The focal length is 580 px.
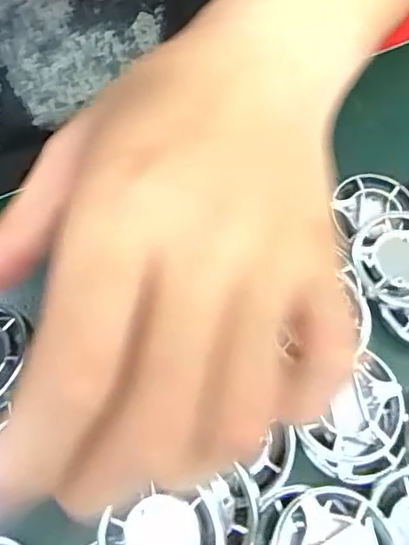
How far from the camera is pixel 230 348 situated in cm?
13.6

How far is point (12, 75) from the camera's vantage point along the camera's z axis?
282 mm

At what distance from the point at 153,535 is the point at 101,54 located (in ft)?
0.74

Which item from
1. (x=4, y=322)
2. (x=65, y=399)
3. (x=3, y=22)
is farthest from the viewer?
(x=3, y=22)

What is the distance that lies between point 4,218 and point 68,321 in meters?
0.07

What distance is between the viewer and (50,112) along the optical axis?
298 millimetres

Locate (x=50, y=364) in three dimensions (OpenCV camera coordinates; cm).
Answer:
(-3.2, 1.9, 12.5)

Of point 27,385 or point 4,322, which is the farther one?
point 4,322

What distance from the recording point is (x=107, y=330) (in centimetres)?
12.6

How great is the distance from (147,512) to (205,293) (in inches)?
3.75

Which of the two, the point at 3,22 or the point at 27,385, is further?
the point at 3,22

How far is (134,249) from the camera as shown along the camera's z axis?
0.427ft

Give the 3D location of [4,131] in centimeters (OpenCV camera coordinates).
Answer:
(-10.7, -7.5, 29.7)

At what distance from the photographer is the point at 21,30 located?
27.2cm

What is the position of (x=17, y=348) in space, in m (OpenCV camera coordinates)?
(-0.068, 0.026, 0.215)

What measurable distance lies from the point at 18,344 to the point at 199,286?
0.11m

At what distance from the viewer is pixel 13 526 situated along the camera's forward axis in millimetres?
203

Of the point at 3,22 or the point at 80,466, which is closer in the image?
the point at 80,466

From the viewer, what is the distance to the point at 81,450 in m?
0.12

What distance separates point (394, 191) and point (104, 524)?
0.560 feet

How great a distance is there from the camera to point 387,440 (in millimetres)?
210

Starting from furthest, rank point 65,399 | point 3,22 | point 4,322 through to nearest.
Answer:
point 3,22 → point 4,322 → point 65,399
